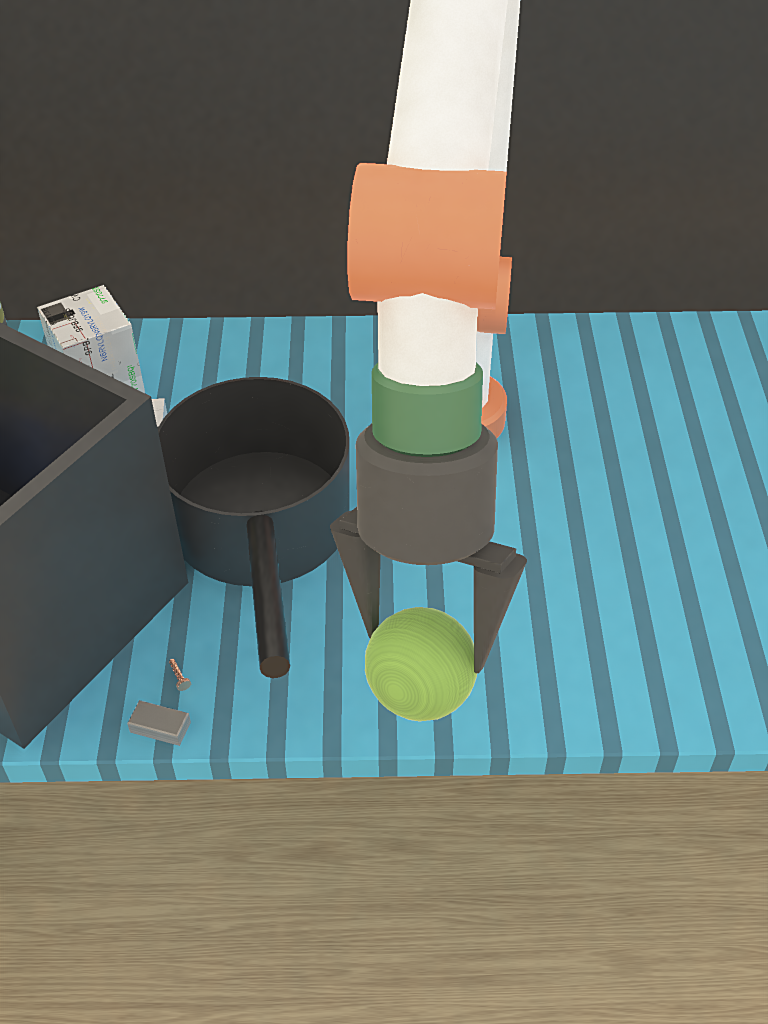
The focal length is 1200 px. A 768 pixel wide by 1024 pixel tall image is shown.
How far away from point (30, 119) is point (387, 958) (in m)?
1.145

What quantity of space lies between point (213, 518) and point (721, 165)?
2.608ft

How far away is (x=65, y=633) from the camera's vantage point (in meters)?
0.919

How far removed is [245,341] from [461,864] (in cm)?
84.2

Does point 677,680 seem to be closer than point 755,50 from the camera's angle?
Yes

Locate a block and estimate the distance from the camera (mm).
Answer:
[159,722], 935 mm

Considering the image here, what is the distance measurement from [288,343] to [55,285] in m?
0.417

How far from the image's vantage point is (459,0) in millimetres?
612

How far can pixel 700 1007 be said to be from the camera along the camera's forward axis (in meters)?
1.559

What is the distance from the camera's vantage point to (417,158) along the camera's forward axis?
0.585m

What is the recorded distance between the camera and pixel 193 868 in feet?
5.547

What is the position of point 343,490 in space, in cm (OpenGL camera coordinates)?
(-3.5, 1.9, -103.4)

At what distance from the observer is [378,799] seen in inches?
69.37

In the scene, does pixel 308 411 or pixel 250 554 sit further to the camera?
pixel 308 411

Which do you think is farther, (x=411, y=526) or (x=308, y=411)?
(x=308, y=411)

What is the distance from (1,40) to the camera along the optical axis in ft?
4.186

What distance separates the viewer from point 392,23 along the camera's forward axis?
1.268 m

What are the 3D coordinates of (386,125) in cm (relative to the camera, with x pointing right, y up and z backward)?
(0.3, 43.8, -135.7)

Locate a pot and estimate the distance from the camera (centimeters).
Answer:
(251, 471), 113.3 centimeters
